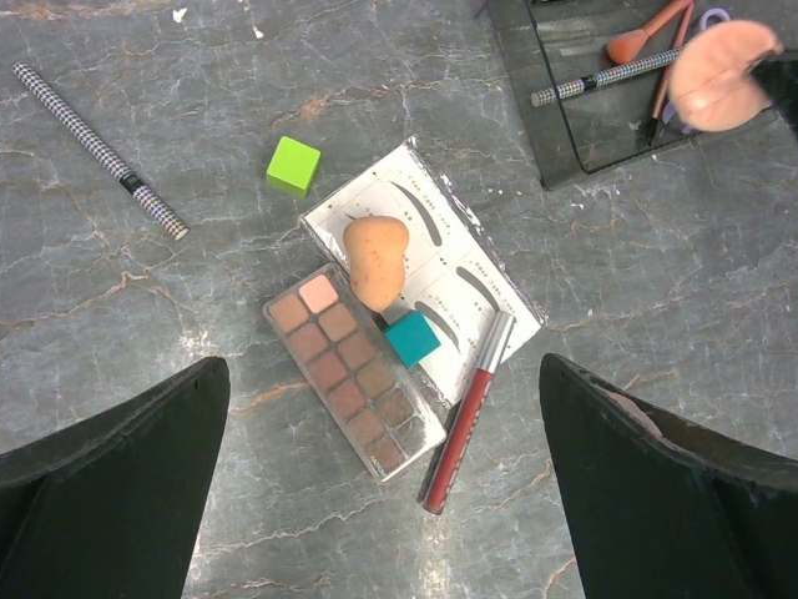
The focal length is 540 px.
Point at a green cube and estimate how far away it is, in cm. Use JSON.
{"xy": [293, 162], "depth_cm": 31.0}
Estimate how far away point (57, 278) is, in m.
0.30
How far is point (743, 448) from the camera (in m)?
0.08
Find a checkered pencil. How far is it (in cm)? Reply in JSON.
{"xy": [161, 212], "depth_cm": 30.8}
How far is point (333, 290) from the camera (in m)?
0.33
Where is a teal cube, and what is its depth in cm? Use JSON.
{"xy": [412, 337], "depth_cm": 31.8}
